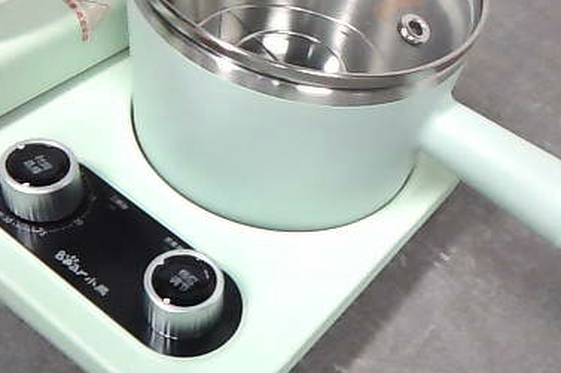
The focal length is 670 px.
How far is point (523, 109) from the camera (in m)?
0.51
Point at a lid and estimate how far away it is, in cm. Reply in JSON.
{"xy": [298, 26], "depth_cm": 35.6}
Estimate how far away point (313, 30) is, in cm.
35.7
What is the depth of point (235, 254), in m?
0.31
